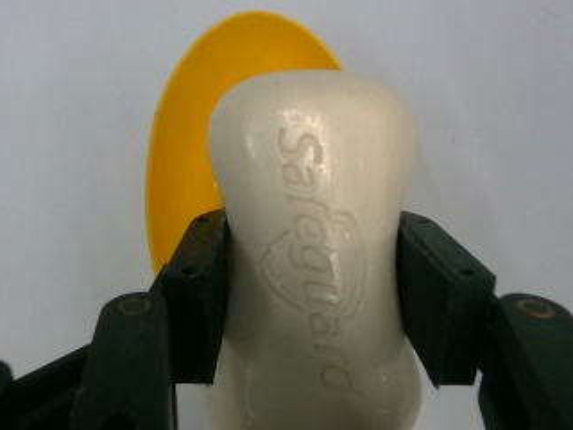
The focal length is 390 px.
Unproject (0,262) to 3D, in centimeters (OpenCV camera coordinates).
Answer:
(-13.2, 2.2, 17.5)

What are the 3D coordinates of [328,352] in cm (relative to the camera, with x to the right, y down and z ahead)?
(0.9, 3.1, 8.9)

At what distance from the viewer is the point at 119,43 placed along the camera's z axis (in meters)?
0.187

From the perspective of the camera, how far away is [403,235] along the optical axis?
9.4 centimetres

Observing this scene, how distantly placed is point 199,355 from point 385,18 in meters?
0.182

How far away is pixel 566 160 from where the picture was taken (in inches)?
7.37

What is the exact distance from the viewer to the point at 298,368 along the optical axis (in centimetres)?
8.9

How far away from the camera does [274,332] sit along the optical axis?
0.090 metres

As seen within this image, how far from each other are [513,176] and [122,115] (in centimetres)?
18.7

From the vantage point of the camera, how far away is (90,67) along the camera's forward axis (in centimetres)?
18.5

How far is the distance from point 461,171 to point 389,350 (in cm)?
12.2

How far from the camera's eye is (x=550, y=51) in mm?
193

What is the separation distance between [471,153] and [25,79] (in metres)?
0.217

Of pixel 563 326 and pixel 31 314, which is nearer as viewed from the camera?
pixel 563 326

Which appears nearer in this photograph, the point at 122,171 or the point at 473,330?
the point at 473,330

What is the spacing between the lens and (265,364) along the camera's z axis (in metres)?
0.089

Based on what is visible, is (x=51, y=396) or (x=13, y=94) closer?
(x=51, y=396)
